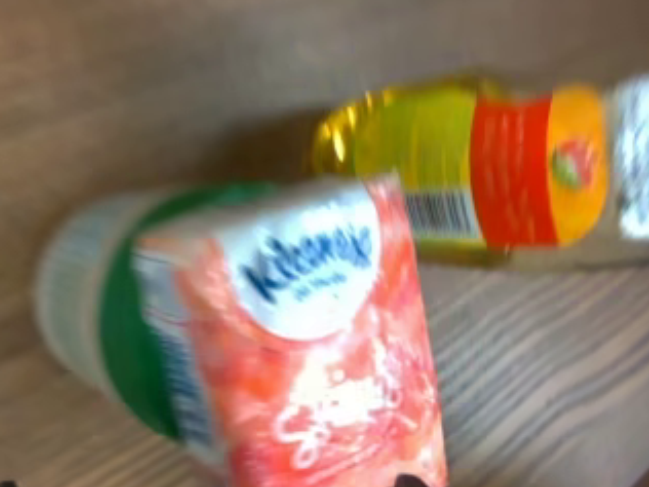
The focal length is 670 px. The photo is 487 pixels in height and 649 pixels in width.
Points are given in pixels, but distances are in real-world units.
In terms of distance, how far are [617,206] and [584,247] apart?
0.014m

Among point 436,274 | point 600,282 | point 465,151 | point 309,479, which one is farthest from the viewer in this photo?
point 600,282

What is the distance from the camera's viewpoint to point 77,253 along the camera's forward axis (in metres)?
0.178

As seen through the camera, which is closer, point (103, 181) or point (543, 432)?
point (103, 181)

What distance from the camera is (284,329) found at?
0.406ft

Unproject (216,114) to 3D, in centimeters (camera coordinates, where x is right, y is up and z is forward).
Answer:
(-3.9, 4.6, 23.6)

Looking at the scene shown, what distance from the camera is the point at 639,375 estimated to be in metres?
0.418

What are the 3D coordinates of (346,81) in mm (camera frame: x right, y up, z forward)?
(7, 64, 272)

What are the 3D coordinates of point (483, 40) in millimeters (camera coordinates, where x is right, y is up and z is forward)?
(70, 91, 319)

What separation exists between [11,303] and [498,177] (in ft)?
0.482

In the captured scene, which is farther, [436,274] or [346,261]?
[436,274]

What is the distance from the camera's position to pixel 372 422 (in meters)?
0.137

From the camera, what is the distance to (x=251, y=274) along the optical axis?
0.395ft

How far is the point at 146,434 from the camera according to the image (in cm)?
22.5

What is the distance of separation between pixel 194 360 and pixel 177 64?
13.7 centimetres

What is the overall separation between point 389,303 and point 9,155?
0.418 ft

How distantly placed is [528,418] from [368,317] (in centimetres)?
25.1

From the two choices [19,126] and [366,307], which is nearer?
[366,307]

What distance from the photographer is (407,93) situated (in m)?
0.229

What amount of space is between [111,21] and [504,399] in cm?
25.4

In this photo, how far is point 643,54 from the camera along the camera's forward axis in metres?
0.399

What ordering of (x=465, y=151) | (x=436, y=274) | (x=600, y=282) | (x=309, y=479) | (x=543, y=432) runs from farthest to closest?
1. (x=600, y=282)
2. (x=543, y=432)
3. (x=436, y=274)
4. (x=465, y=151)
5. (x=309, y=479)

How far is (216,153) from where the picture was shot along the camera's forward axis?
0.237 m
